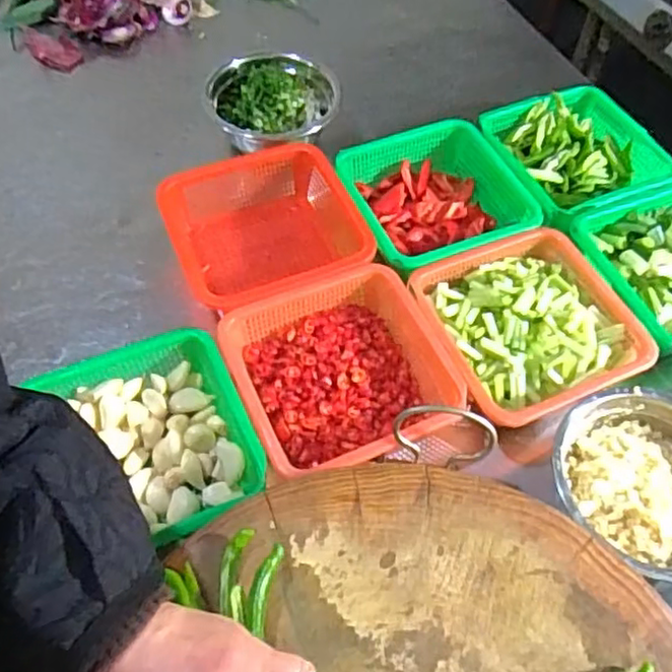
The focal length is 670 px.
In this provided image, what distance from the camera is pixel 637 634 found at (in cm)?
42.9

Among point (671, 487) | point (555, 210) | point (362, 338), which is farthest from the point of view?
point (555, 210)

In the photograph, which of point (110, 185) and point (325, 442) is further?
point (110, 185)

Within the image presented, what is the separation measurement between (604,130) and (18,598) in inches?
28.91

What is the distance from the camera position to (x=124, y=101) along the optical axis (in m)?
0.829

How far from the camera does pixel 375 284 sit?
2.001 feet

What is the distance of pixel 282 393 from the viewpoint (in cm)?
58.3

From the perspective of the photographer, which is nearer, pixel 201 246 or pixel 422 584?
pixel 422 584

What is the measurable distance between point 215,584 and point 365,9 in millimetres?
820

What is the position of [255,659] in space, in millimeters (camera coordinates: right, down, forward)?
(-43, 172, 355)

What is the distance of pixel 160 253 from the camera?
0.686m

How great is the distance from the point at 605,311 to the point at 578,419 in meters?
0.119

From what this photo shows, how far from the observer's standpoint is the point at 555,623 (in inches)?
17.13

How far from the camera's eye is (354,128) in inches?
34.41

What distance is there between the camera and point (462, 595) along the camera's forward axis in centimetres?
44.3

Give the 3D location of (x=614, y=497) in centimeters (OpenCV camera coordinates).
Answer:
(22.3, 13.0, 53.4)

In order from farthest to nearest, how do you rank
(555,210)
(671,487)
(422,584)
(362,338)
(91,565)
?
(555,210), (362,338), (671,487), (422,584), (91,565)

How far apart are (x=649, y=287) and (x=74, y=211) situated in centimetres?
59.7

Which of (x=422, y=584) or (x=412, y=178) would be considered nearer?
(x=422, y=584)

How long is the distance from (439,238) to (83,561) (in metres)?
0.475

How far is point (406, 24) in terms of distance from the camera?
3.209 ft

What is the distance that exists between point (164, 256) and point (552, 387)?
15.70 inches

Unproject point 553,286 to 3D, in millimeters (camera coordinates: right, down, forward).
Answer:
(202, -46, 617)
